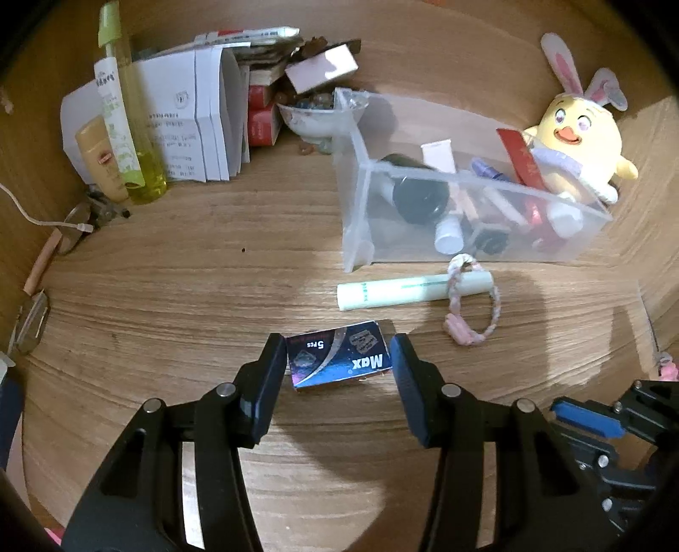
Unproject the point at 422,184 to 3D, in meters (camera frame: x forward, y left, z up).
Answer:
(0.119, -0.041, 0.044)

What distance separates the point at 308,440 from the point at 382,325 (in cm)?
7.7

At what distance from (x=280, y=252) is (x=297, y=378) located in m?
0.093

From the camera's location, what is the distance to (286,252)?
177 millimetres

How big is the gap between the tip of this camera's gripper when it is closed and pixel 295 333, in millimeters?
27

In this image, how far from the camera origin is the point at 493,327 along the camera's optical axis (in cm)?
14.4

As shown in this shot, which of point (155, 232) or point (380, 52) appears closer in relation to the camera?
point (155, 232)

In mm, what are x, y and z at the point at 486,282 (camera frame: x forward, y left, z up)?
(158, -101, -6)

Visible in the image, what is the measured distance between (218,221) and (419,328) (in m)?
0.171

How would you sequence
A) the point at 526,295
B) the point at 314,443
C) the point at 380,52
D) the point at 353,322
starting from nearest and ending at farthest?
1. the point at 314,443
2. the point at 353,322
3. the point at 526,295
4. the point at 380,52

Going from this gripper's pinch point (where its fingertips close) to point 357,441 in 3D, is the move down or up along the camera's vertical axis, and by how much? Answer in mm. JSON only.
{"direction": "down", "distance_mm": 47}

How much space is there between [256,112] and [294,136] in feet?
0.255

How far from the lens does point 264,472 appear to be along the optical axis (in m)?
0.094

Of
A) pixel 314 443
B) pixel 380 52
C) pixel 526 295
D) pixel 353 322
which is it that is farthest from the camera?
pixel 380 52

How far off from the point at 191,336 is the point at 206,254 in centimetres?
6.5

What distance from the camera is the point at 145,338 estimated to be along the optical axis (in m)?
0.127

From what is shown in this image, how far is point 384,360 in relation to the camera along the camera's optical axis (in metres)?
0.120

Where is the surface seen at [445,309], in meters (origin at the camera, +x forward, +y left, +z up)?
(0.158, -0.069, -0.023)

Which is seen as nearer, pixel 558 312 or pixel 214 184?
pixel 558 312

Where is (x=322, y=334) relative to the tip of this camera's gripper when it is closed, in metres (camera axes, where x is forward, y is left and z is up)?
(-0.005, 0.008, 0.005)

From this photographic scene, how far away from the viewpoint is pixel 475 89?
10.89 inches

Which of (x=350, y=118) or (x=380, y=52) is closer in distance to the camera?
(x=350, y=118)

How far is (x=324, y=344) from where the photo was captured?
0.123m

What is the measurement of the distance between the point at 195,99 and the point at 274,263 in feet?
0.513

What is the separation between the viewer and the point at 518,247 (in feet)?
0.568

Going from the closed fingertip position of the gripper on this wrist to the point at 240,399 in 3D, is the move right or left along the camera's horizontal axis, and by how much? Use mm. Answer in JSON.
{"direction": "left", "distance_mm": 32}

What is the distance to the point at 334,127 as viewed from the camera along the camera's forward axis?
0.221 metres
